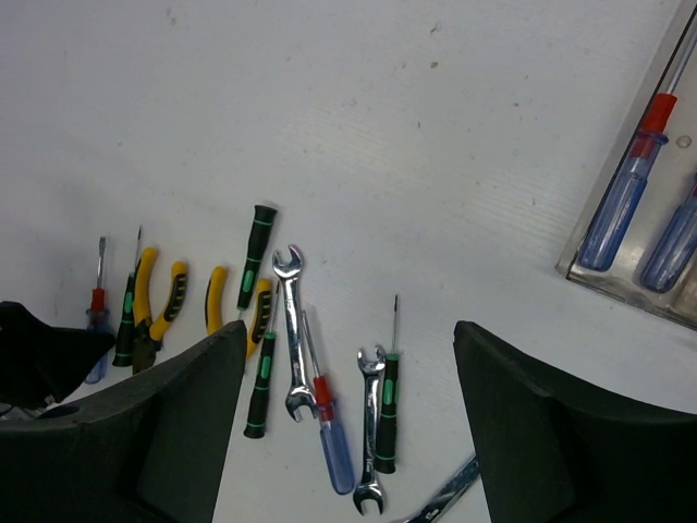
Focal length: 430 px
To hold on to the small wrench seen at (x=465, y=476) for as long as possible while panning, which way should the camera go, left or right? right
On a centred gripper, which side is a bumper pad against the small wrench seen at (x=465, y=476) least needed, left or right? left
